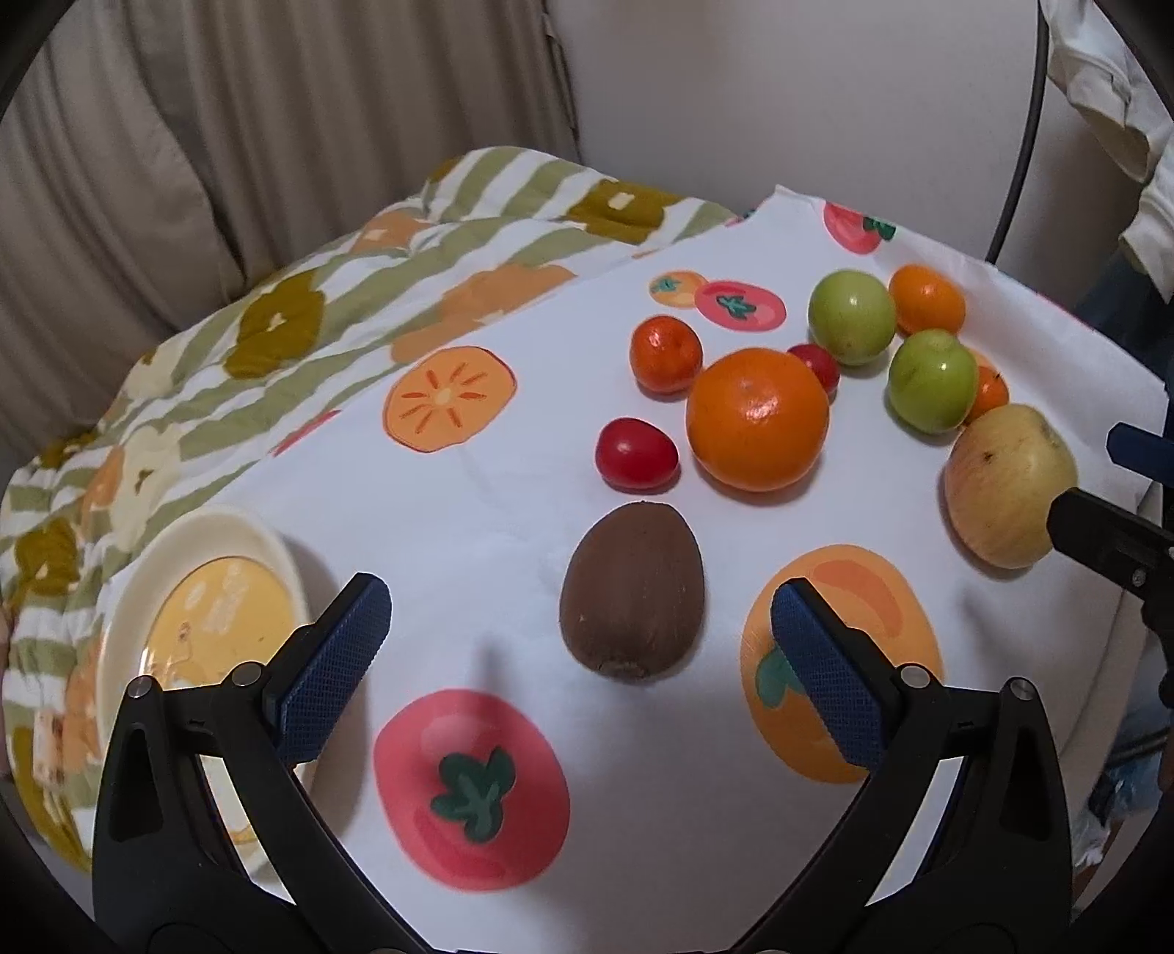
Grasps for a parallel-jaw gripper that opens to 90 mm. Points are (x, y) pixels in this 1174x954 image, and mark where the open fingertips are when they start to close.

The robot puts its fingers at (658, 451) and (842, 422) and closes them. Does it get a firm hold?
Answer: Yes

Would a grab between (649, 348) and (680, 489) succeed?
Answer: No

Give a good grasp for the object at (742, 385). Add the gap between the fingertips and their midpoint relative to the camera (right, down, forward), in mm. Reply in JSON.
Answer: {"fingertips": [[664, 411], [845, 459]], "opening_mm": 83, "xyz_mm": [74, -7, 183]}

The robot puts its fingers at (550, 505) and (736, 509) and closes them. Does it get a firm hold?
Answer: No

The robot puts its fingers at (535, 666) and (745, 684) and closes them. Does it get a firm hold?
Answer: No

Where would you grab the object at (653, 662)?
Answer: [[544, 587], [732, 605]]

